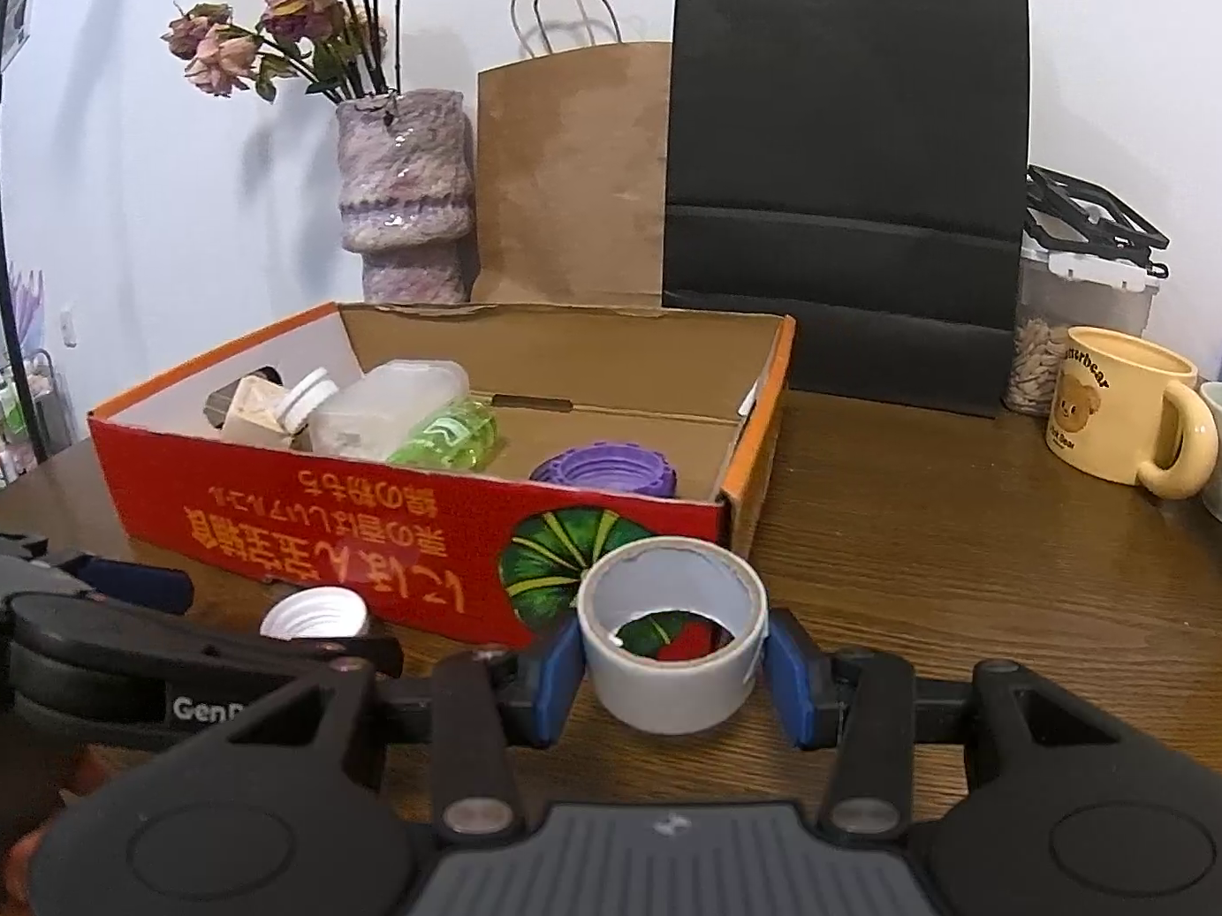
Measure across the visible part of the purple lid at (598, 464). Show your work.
True span ≈ 5.9 cm
Endpoints: (551, 458), (675, 474)
Span in pixels = √((675 - 551)² + (474 - 458)²) = 125 px
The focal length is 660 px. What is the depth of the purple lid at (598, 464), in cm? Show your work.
Depth = focal length × true span / span in pixels = 660 × 5.9 / 125 = 31.2 cm
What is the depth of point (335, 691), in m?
0.08
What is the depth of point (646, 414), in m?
0.42
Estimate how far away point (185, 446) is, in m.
0.21
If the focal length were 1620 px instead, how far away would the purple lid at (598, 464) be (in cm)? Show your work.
Depth = focal length × true span / span in pixels = 1620 × 5.9 / 125 = 76.5 cm
